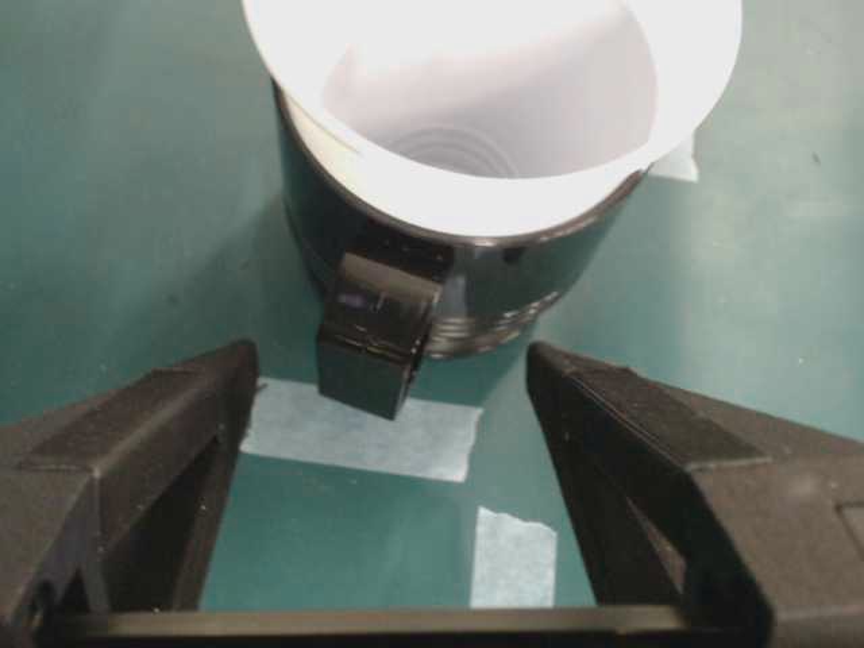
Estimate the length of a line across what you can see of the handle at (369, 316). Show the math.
True span ≈ 1.6 cm
Opposite edges: (328, 303), (427, 335)
Apparent span = √((427 − 328)² + (335 − 303)²) = 104 px
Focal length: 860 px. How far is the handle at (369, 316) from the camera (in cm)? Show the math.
Distance from the camera = focal length × true span / apparent span = 860 × 1.6 / 104 = 13.2 cm
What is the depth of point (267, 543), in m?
0.180
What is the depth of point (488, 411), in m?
0.195
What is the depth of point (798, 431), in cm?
9.4
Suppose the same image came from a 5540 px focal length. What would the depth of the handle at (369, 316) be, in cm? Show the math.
Distance from the camera = focal length × true span / apparent span = 5540 × 1.6 / 104 = 85.2 cm
